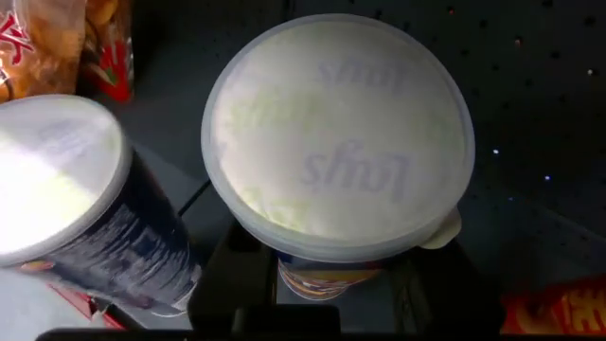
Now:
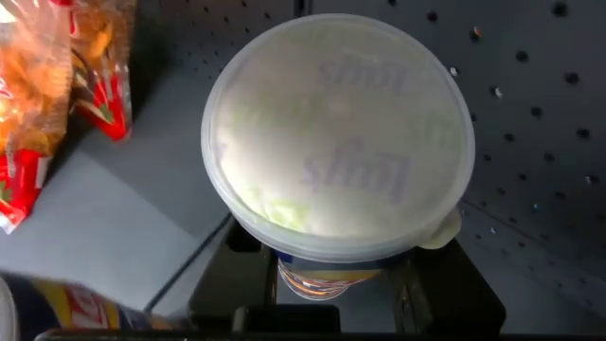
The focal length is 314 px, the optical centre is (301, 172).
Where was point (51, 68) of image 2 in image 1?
[66, 31]
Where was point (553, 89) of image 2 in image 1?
[475, 36]
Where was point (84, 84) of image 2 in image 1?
[91, 48]
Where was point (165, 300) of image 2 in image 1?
hidden
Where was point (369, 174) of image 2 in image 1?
moved
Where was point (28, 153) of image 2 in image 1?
hidden
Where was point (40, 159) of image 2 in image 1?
hidden
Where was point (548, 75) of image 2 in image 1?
[471, 24]
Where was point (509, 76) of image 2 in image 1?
[445, 27]
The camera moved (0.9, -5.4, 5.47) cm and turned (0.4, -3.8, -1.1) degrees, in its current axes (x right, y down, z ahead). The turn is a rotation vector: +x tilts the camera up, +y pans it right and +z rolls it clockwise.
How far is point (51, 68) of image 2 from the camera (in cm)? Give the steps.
Match in image 1: (66, 31)
Lens distortion: small
Without the rotation = (66, 31) rotated by (-0.4, 3.8, 1.1) degrees = (100, 36)
Shift in x = 100 − 51 = 49 px
Pixels from centre = 100 − 301 = -201 px
Depth = (focal length × move right − pixels from centre × move ahead) / shift = (314 × 0.9 − (-201) × 5.47) / 49 = (282.6 − (-1099.47)) / 49 = 1382.07 / 49 = 28.2 cm
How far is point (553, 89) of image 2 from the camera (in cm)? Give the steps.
Match in image 1: (475, 36)
Lens distortion: small
Without the rotation = (475, 36) rotated by (-0.4, 3.8, 1.1) degrees = (505, 37)
Shift in y = 37 − 89 = -52 px
Pixels from centre = 37 − 172 = -135 px
Depth = (focal length × move down − pixels from centre × move ahead) / shift = (314 × (-5.4) − (-135) × 5.47) / (-52) = (-1695.6 − (-738.45)) / (-52) = -957.15 / (-52) = 18.4 cm
